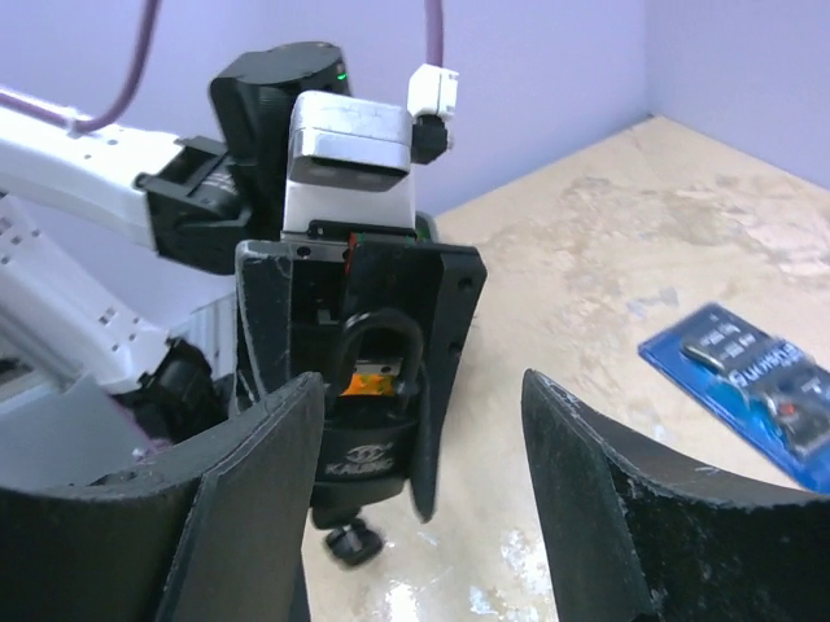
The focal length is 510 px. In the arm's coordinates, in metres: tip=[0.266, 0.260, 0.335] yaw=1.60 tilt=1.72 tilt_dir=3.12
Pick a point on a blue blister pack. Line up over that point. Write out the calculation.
Blue blister pack: at (759, 382)
Going straight down, the gripper lands: below the image
Error right in the image ~ 0.209 m
Error up in the image ~ 0.187 m
Image right, in the arm's axes = (cos(yaw), sin(yaw)) = (cos(1.60), sin(1.60)) = (-0.029, 1.000)
Image up, in the arm's axes = (-sin(yaw), cos(yaw)) = (-1.000, -0.029)
Move = error right * image right + error up * image up = 0.209 * (-0.029, 1.000) + 0.187 * (-1.000, -0.029) = (-0.193, 0.204) m
Goal = tip + move = (0.266, 0.260) + (-0.193, 0.204) = (0.073, 0.464) m
Length of the move = sqrt((-0.193)**2 + 0.204**2) = 0.281 m
Lined up already (within 0.02 m)? 0.281 >= 0.02, so no
